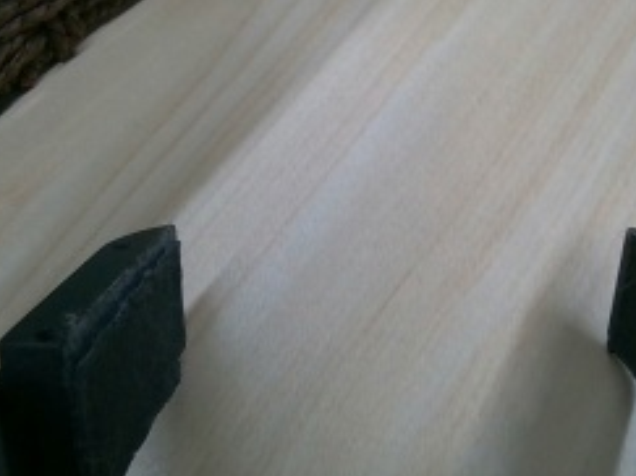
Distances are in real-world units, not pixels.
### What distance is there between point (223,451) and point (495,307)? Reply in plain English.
Roughly 2.2 inches in a straight line.

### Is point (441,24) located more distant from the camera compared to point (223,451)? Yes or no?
yes

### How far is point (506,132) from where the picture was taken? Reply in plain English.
I'd estimate 4.9 inches.

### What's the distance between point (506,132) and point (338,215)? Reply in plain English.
About 1.7 inches apart.

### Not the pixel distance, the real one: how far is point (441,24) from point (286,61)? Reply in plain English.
It's about 1.6 inches.

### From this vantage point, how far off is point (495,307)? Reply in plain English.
I'd say 4.2 inches.

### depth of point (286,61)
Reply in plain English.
Roughly 5.3 inches.

